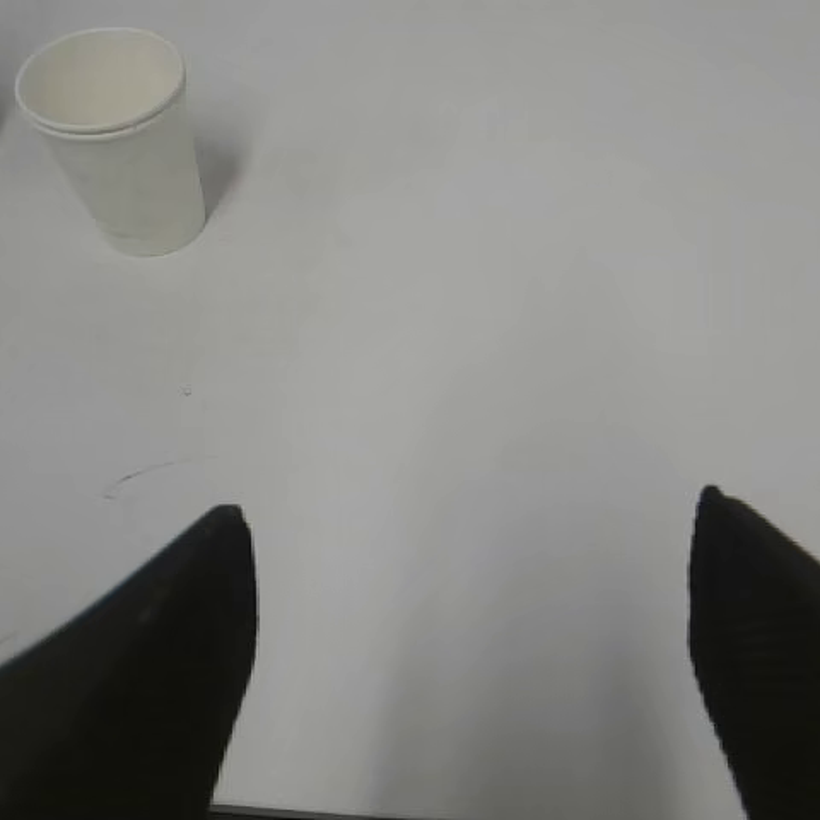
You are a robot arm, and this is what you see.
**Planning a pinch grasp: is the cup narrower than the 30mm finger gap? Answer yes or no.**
no

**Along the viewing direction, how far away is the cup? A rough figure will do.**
Estimated at 369mm.

